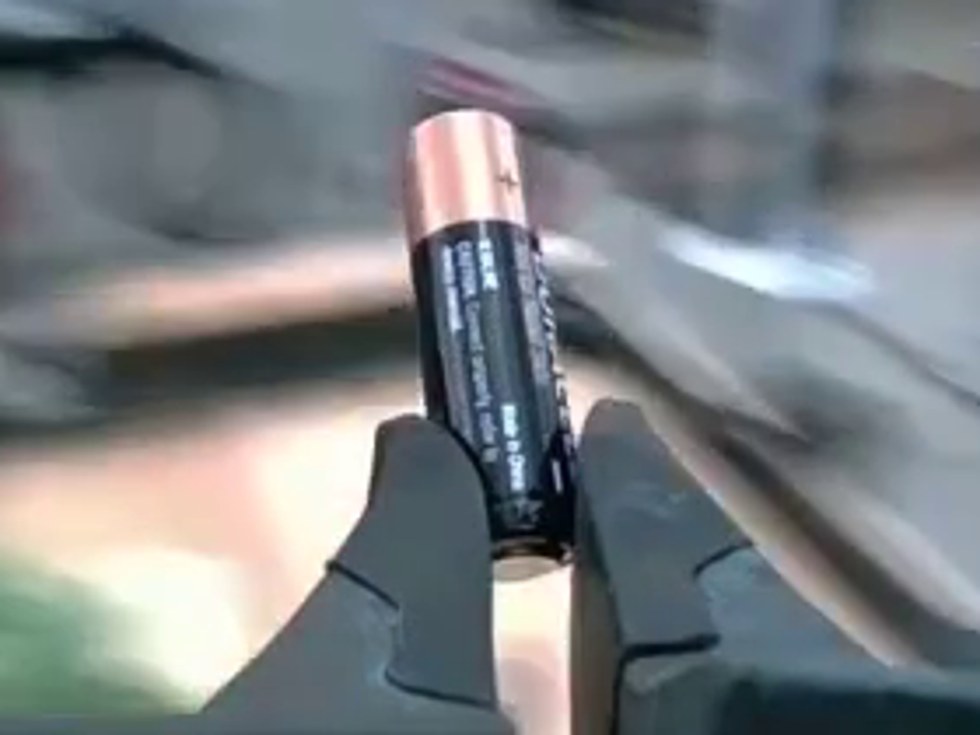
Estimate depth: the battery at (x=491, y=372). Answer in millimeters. 105 millimeters
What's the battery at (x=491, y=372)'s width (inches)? 0.5 inches
